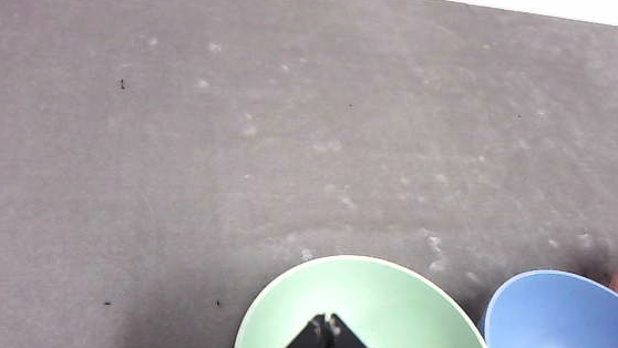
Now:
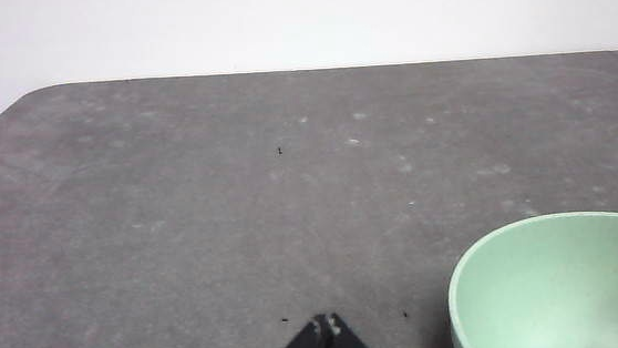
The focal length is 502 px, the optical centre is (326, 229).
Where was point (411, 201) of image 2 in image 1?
[246, 174]
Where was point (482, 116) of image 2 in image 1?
[333, 73]
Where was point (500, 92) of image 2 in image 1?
[357, 42]
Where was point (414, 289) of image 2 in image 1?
[231, 277]
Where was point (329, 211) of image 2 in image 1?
[166, 176]
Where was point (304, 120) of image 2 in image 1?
[154, 42]
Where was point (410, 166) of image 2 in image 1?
[254, 129]
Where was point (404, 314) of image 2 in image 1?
[217, 302]
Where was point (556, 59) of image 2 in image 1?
[419, 5]
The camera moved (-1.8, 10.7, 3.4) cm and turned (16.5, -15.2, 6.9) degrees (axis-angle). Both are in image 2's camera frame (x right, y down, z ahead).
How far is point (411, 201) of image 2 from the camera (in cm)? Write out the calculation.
Match in image 1: (246, 174)
Lens distortion: small
Without the rotation = (246, 174) rotated by (-16.5, 15.2, -6.9) degrees = (383, 322)
Shift in y = 322 - 201 = 121 px
Pixels from centre = 322 - 229 = 93 px
Depth = (focal length * move down - pixels from centre * move ahead) / shift = (502 * 10.7 - 93 * 3.4) / 121 = (5371.4 - 316.2) / 121 = 5055.2 / 121 = 41.8 cm
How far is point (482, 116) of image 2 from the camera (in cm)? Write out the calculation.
Match in image 1: (333, 73)
Lens distortion: small
Without the rotation = (333, 73) rotated by (-16.5, 15.2, -6.9) degrees = (457, 212)
Shift in y = 212 - 116 = 96 px
Pixels from centre = 212 - 229 = -17 px
Depth = (focal length * move down - pixels from centre * move ahead) / shift = (502 * 10.7 - (-17) * 3.4) / 96 = (5371.4 - (-57.8)) / 96 = 5429.2 / 96 = 56.6 cm
